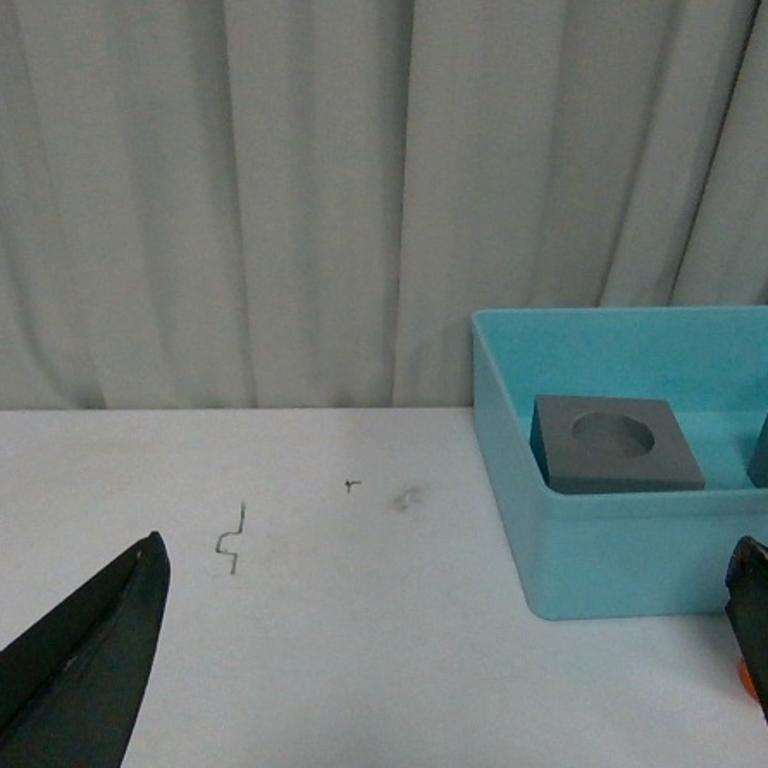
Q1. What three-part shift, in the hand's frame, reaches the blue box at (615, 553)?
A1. To get to the blue box at (615, 553): 4.9 inches to the right, 7.6 inches down and 8.1 inches forward.

